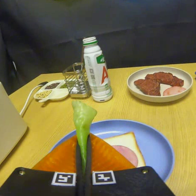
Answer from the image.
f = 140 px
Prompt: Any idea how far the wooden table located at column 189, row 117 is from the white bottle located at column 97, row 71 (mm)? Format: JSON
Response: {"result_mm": 279}

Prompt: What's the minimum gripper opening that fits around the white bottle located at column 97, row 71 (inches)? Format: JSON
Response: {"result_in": 2.3}

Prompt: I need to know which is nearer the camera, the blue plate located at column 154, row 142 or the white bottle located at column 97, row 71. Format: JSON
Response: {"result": "blue plate"}

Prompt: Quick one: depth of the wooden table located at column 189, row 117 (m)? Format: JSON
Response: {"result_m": 0.242}

